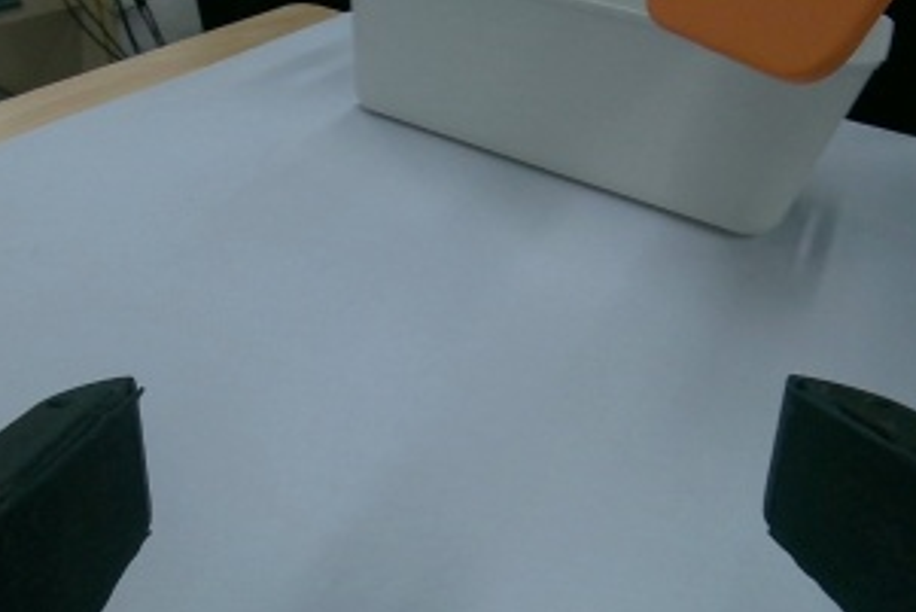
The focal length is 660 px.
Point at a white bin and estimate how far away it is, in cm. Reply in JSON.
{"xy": [549, 80], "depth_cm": 34.7}
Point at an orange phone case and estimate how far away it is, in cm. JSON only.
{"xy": [792, 35], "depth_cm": 19.7}
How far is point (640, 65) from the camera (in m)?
0.32
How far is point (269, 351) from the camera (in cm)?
26.5
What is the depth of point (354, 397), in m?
0.25
